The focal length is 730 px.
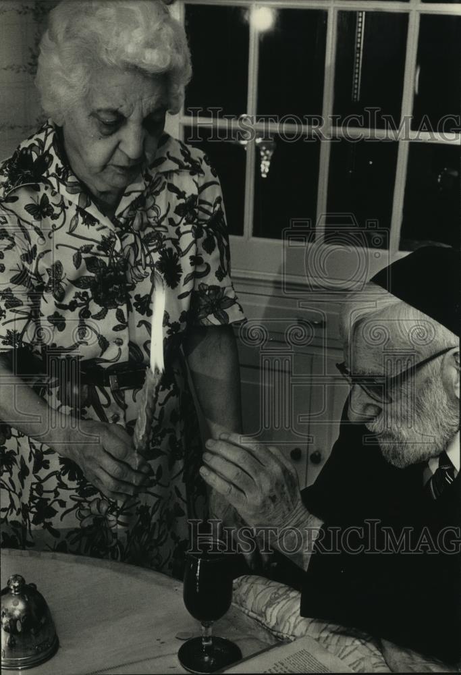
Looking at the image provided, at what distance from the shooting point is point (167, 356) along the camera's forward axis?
1486mm

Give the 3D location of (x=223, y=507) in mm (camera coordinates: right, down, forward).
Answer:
(-14, 357, 1524)

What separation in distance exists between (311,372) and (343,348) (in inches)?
3.4

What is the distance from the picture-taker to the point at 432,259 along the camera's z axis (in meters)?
1.39

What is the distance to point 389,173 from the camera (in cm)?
140

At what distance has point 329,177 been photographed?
55.6 inches

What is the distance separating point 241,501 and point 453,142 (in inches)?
31.8

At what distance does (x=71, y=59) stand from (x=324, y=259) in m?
0.60

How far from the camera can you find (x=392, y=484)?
1412 millimetres

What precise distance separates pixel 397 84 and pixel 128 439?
0.87 meters

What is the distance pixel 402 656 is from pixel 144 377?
0.72 m

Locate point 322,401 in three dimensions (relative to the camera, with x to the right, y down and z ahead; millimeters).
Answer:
(186, 128, 1461)

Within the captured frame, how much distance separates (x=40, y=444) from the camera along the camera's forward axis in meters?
1.47

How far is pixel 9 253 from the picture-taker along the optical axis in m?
1.39

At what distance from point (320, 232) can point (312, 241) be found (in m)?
0.02

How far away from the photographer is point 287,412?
1.48m

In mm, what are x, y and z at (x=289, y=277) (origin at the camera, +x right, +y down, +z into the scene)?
(119, -121, 1449)

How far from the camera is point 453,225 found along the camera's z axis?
138 cm

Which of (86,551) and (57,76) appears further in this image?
(86,551)
